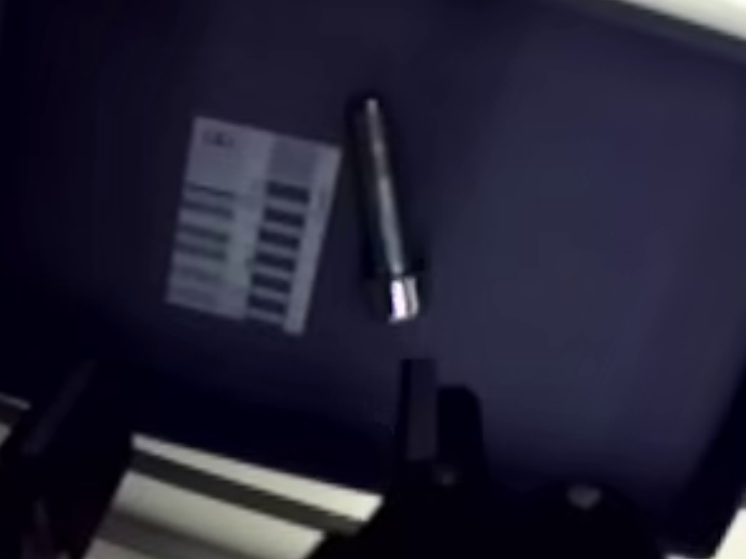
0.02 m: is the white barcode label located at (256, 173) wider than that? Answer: yes
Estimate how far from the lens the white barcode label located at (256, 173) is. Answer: 22.5 cm
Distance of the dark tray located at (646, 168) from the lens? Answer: 22.1 cm
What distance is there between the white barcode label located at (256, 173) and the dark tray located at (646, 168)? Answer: 9.1 cm
